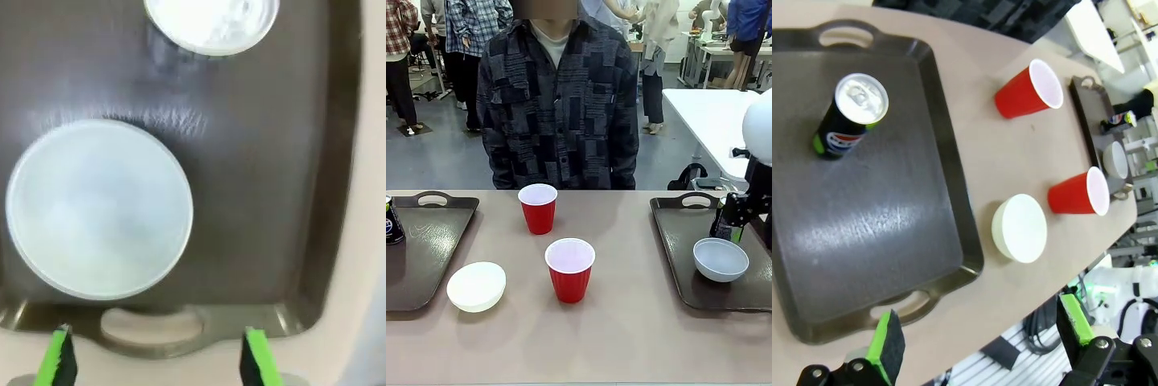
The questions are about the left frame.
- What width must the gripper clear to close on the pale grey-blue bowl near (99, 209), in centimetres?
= 11.5
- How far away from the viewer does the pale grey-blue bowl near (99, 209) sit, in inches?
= 10.5
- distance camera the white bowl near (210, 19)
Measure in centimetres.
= 21.3
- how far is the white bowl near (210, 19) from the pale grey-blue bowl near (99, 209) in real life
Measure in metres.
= 0.161
